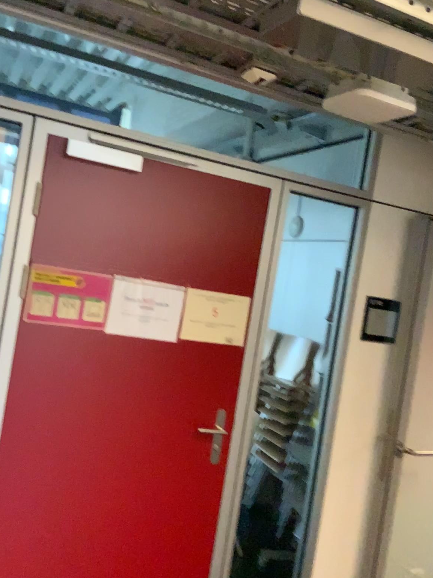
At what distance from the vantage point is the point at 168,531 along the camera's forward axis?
2476 millimetres

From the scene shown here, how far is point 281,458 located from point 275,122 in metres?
2.40

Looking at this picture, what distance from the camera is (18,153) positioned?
2153 millimetres

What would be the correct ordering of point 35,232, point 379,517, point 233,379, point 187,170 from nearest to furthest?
point 35,232
point 187,170
point 233,379
point 379,517

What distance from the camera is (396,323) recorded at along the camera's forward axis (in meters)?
2.79

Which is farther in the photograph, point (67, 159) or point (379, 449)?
point (379, 449)

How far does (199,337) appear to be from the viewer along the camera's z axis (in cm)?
247

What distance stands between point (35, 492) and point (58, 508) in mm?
113

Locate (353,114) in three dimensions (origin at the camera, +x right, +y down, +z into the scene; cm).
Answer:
(42, -53, 181)

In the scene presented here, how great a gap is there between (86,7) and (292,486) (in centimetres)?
350

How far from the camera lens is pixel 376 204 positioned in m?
2.79

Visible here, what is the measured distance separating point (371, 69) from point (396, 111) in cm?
31

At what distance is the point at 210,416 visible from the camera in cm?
252

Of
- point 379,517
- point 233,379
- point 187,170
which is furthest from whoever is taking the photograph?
point 379,517

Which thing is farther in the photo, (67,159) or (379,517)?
(379,517)

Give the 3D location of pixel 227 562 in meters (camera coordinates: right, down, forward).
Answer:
(0.05, 1.16, 2.58)

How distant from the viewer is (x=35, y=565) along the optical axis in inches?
89.2

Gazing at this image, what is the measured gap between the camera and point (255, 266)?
2.55 meters

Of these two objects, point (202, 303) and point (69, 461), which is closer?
point (69, 461)

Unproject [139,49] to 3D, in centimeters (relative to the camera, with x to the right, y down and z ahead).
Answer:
(-23, -71, 178)

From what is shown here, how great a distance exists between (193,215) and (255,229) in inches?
11.3

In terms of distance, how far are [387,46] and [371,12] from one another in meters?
0.09

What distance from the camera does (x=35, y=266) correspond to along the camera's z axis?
2193mm
